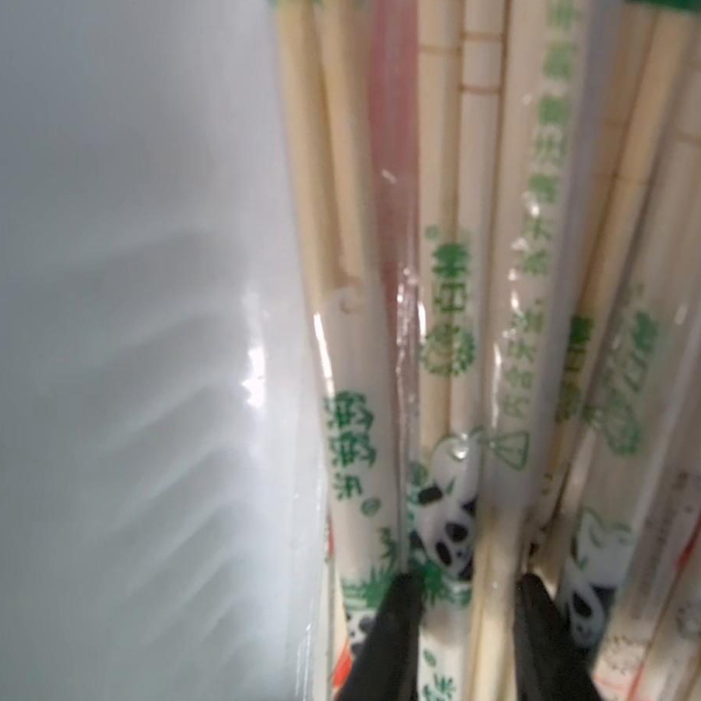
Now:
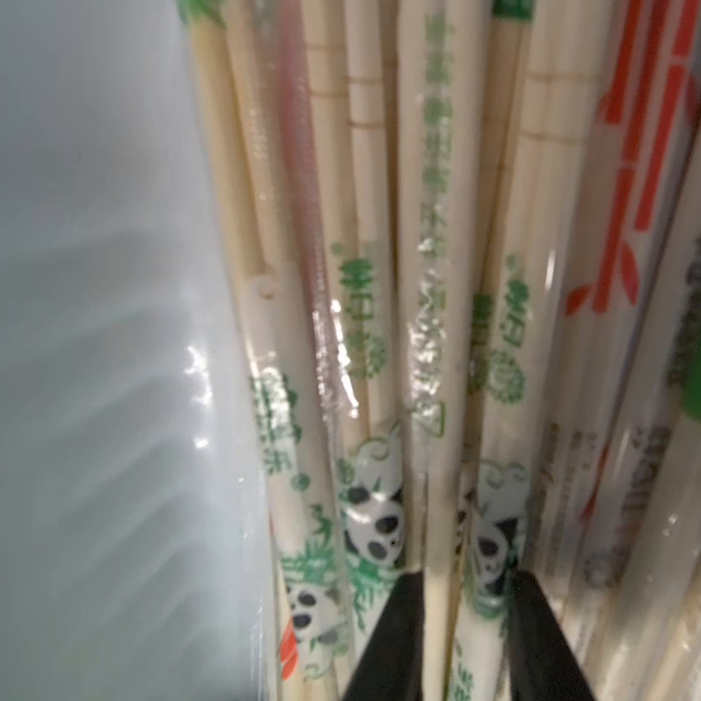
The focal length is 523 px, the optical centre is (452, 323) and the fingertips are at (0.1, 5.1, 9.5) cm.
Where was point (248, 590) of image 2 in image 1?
[299, 607]
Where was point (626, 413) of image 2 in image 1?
out of view
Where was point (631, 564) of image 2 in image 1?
out of view
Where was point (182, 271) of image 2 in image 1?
[246, 272]
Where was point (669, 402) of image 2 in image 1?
out of view
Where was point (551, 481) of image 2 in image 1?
[648, 524]
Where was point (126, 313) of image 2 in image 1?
[179, 319]
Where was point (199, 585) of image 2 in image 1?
[244, 596]
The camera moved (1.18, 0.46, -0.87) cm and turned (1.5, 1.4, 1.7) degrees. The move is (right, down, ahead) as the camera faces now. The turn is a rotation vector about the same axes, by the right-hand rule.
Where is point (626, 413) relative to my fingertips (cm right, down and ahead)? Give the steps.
Match in image 1: out of view, so can't triangulate
Depth by eye ≈ 8.2 cm
Right of the camera = (x − centre x) × depth ÷ focal length = (626 − 452) × 8.2 ÷ 523 = 2.7 cm
Down from the camera = (y − centre y) × depth ÷ focal length = (413 − 323) × 8.2 ÷ 523 = 1.4 cm
Offset = (right, down, depth) − fingertips = (2.7, 1.4, 8.2) − (0.1, 5.1, 9.5) = (2.6, -3.7, -1.3) cm
Between the fingers? no
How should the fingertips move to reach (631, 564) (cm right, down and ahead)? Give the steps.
Match in image 1: out of view, so can't triangulate
Depth by eye ≈ 9.1 cm
Right of the camera ≈ 3.1 cm
Down from the camera ≈ 3.9 cm
Offset = (right, down, depth) − fingertips = (3.1, 3.9, 9.1) − (0.1, 5.1, 9.5) = (3.0, -1.2, -0.4) cm
Between the fingers? maybe
